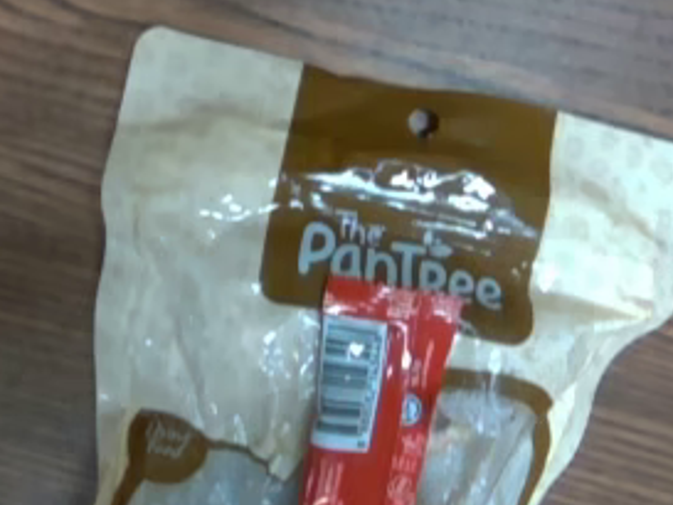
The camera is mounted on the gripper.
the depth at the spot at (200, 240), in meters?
0.200 meters
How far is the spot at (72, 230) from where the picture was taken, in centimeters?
21.7 centimeters
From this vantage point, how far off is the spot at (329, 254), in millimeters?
200 millimeters
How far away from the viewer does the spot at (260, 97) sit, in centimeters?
21.1 centimeters
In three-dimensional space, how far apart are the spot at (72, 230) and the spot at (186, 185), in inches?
1.6 inches
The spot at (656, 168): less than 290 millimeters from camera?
yes
